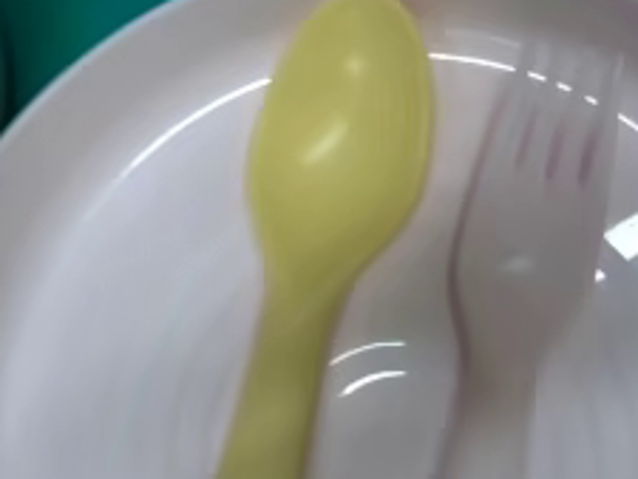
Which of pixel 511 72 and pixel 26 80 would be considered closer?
pixel 511 72

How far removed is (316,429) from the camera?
17.7 cm

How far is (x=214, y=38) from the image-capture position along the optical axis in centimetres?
17.1

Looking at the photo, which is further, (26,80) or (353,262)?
(26,80)

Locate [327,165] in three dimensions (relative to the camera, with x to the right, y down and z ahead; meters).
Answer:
(0.002, -0.014, 0.171)

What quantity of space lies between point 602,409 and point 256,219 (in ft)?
0.244

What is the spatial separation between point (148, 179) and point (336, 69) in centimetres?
4.2

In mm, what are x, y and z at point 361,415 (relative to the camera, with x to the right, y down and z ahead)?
(8, 34, 177)

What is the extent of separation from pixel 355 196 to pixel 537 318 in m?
0.041

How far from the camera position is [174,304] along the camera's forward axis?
18.2 centimetres

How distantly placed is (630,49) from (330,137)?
0.055 meters

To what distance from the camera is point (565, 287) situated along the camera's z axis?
17.2cm

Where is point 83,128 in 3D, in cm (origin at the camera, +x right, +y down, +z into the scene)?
(-4.4, -2.1, 17.3)

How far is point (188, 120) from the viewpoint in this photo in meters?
0.176

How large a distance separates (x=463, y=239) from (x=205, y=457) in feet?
0.216

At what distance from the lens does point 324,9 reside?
169 millimetres

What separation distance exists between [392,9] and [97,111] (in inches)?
2.26

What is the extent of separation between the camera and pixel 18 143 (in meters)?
0.170

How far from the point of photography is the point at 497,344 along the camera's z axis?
17.3 cm

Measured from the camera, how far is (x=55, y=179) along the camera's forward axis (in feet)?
0.569

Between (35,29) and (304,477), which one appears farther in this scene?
(35,29)
